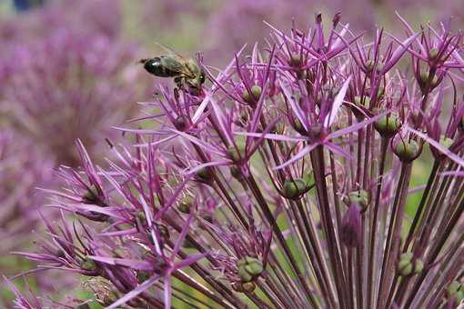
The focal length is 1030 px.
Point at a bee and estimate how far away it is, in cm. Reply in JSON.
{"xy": [176, 70], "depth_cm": 21.9}
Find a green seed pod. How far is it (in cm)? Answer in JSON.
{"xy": [388, 125], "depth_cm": 19.7}
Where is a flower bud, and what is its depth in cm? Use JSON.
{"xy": [351, 226], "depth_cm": 18.4}
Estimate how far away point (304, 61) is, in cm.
20.2
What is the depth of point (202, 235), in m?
0.22
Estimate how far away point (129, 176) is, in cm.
20.4
